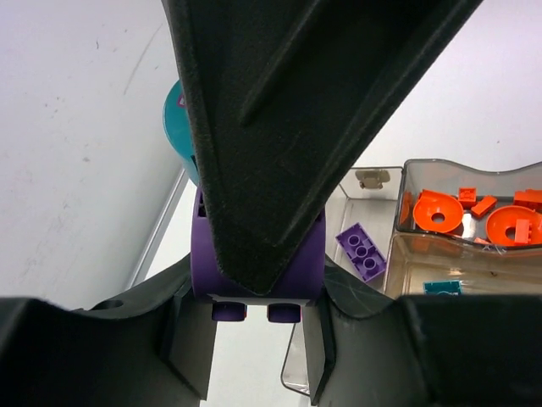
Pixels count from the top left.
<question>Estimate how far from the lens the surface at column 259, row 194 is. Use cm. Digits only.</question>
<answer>6.9</answer>
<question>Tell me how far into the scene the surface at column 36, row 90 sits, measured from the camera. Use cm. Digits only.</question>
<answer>43.5</answer>
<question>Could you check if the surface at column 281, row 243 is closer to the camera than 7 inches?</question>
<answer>yes</answer>
